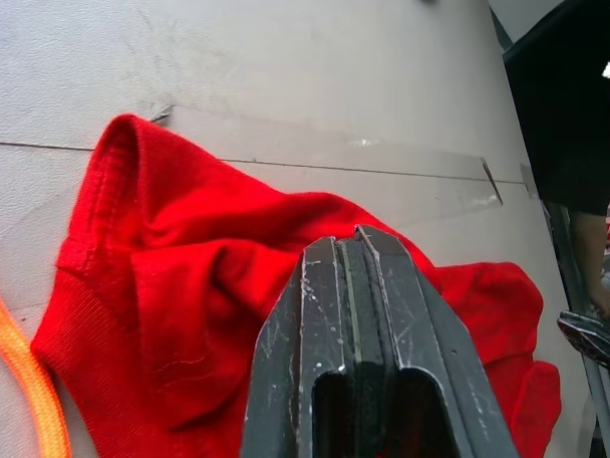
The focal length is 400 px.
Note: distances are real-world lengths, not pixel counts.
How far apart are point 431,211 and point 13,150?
0.261 m

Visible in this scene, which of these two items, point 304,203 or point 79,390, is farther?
point 304,203

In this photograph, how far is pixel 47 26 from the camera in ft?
0.403

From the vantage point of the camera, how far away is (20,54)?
115 millimetres

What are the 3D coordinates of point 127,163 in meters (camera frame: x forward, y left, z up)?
(0.114, 0.051, 0.019)

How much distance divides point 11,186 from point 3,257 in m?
0.019

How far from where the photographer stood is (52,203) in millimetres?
109

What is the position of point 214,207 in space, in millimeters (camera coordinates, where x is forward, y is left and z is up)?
(118, 27, 7)

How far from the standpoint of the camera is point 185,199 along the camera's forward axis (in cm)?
11.6

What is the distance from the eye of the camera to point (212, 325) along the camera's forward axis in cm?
11.1

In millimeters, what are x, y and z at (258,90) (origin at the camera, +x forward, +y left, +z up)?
(190, 22, 67)

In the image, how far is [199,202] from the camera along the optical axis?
0.386 feet

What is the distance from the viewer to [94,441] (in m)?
0.097

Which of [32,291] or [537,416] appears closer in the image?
[32,291]

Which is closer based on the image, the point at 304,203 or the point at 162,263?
the point at 162,263

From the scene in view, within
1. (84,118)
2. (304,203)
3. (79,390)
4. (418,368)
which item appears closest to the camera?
(418,368)

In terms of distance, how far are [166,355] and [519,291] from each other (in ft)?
0.963

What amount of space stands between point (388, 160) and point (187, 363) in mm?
205

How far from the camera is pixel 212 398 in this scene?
108 mm

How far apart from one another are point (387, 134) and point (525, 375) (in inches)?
8.83

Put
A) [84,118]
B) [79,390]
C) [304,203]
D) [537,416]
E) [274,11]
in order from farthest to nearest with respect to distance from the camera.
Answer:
[537,416] > [274,11] > [304,203] > [84,118] > [79,390]

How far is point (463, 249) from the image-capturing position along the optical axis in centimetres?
32.5
